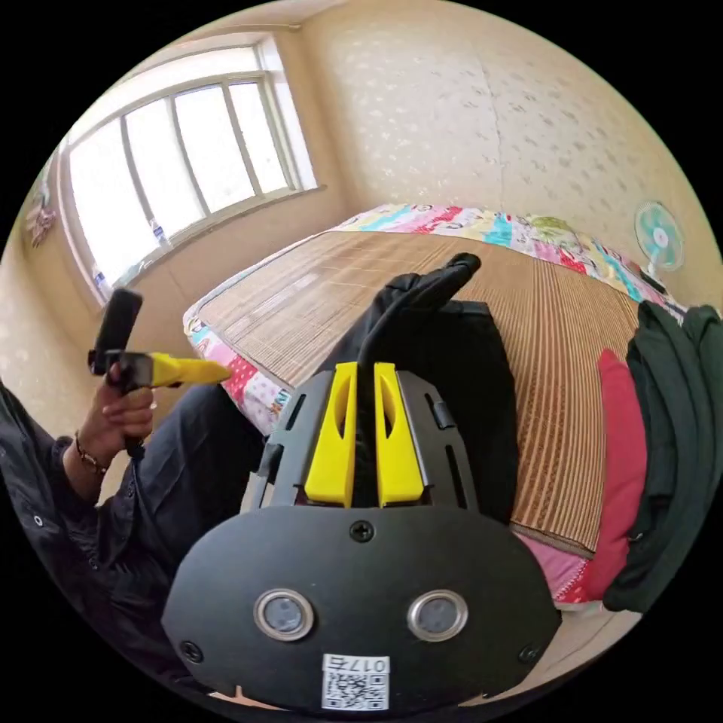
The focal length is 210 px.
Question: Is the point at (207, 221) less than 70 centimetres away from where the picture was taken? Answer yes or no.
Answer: no

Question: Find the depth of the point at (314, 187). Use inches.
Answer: 51.0 inches

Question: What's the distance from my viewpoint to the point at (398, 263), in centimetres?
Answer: 56.8 centimetres

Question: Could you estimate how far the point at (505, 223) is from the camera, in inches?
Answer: 32.2 inches

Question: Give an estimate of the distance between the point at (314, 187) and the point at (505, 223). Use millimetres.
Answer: 1408 millimetres

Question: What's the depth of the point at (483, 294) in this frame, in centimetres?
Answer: 41.0 centimetres

